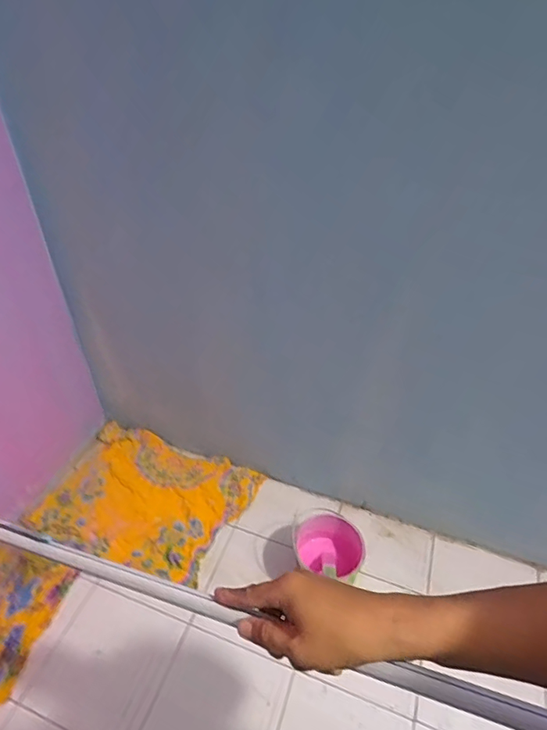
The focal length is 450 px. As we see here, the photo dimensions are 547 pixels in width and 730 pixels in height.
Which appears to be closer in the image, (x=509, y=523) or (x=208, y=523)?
(x=509, y=523)

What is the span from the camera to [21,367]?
1.239 m

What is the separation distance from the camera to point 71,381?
1.407 m

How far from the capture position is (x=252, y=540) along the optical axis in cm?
133.3

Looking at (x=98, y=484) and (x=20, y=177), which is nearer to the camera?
(x=20, y=177)

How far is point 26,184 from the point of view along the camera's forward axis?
42.28 inches

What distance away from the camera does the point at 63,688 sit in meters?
1.063

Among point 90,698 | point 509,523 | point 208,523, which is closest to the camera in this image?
point 90,698

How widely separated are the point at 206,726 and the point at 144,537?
1.646 feet

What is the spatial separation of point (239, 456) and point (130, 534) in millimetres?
397

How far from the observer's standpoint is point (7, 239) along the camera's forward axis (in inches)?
43.00

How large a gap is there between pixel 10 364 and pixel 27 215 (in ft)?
1.307

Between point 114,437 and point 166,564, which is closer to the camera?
point 166,564

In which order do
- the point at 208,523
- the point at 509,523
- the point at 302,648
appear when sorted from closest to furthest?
the point at 302,648, the point at 509,523, the point at 208,523

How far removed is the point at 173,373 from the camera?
1273 mm

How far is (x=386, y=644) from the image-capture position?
13.39 inches

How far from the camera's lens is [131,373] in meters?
1.373

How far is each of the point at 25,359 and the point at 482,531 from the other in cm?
137.7

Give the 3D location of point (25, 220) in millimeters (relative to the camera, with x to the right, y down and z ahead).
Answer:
(-614, -359, 1107)

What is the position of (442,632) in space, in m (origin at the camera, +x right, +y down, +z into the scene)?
(0.129, 0.204, 0.340)

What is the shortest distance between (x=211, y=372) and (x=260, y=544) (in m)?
0.547

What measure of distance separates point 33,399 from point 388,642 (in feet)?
4.106

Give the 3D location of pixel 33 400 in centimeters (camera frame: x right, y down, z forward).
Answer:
(-70.3, 10.4, 131.1)
